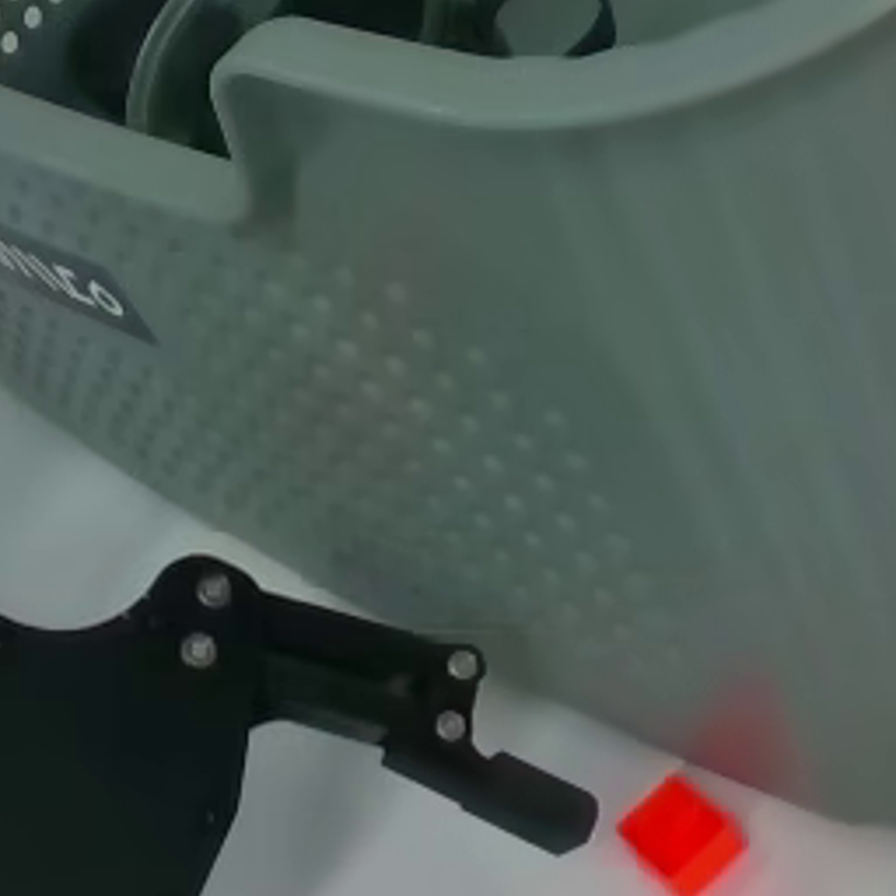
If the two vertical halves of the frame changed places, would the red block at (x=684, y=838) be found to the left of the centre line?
yes

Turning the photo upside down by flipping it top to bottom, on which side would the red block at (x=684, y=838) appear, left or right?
right

